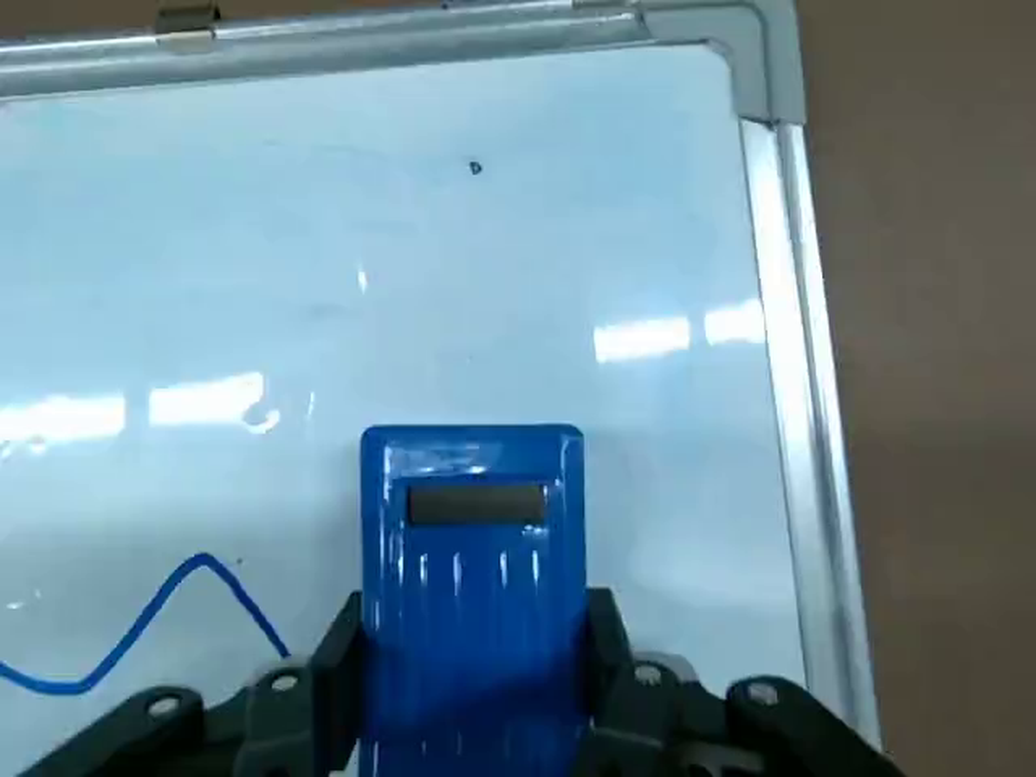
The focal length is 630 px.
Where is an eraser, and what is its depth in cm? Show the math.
Location: (471, 567)
Edge pixels: (361, 600), (588, 600)
Size in the image = 588 - 361 = 227 px
True size: about 4.7 cm
Distance = focal length * true size / size in the image = 630 * 4.7 / 227 = 13.0 cm
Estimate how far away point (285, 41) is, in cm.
18.8
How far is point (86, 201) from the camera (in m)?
0.184
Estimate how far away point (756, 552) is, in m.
0.165
